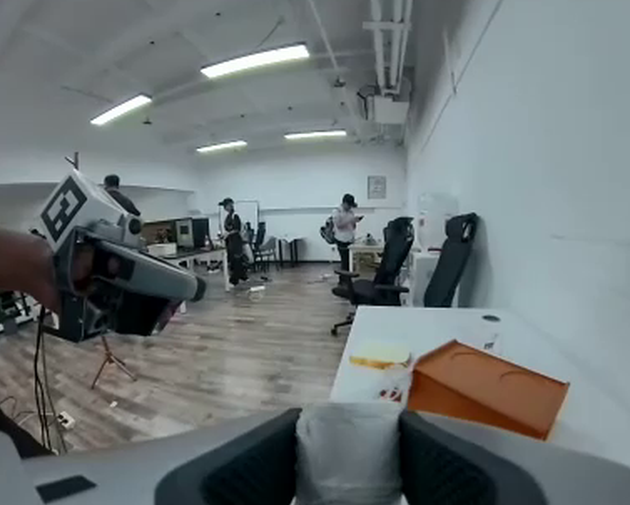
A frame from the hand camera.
Q1. Where along the depth axis is pixel column 527, row 340, counting from the camera? Use m. A rough figure will do. Just the number.
A1. 0.5

Q2. Find the depth of pixel column 428, row 221. Use m. A rough figure will do. Just the number.
A2. 1.7

Q3. i need the depth for pixel column 166, row 368
Use m. A rough figure will do. Just the number.
A3. 1.8

Q4. Give me the range from the camera to pixel column 203, row 415. Use m. A rough figure will do. Just the number.
A4. 1.3

Q5. How much distance separates the camera from pixel column 378, row 283? Use m. A rough figure will do. Just the number.
A5. 2.1

Q6. From where the camera stands, is pixel column 580, row 378 or pixel column 269, row 238 closer?
A6. pixel column 580, row 378

